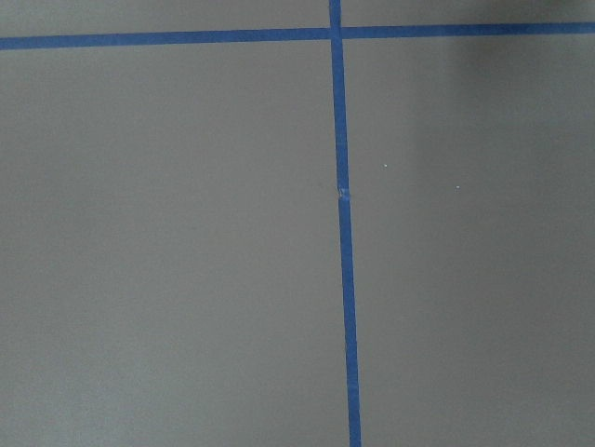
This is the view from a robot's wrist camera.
1. From where this photo was taken, how far away is point (19, 173) (meters)?
It's 0.354 meters away.
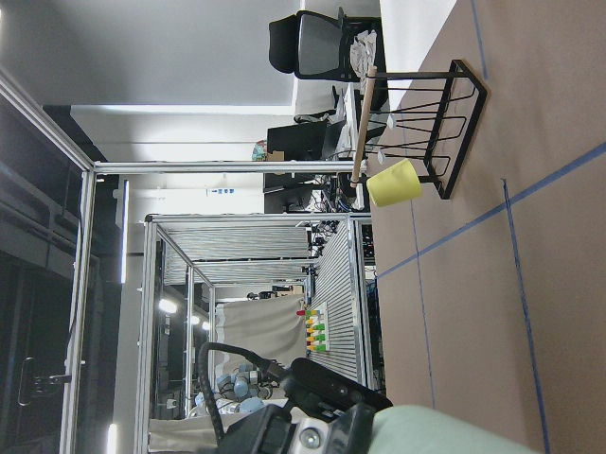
2. From where this photo was taken, how far away is point (416, 146) (meters)?
It's 1.017 meters away.
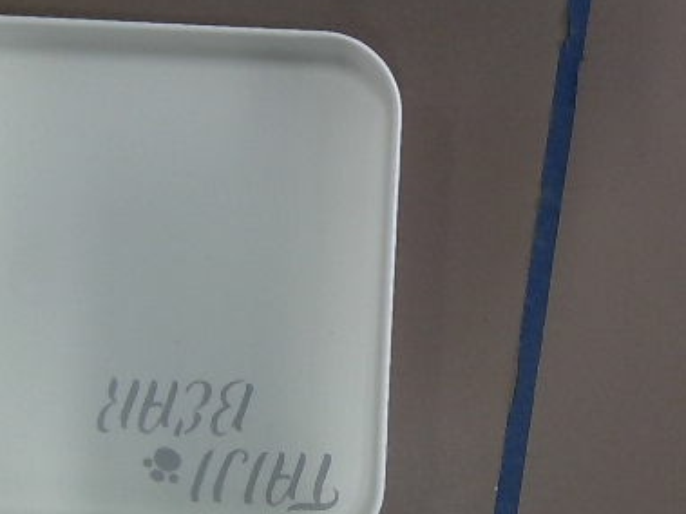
3. From where this photo was taken, how far away is point (359, 429) (meters)?
It's 0.366 meters away.
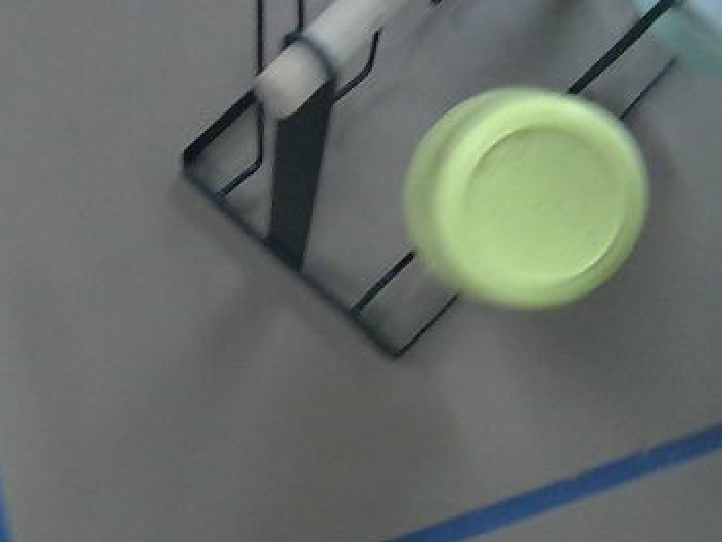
4. From where this photo was taken, how far away is point (213, 154) (meters)?
It's 0.425 meters away.
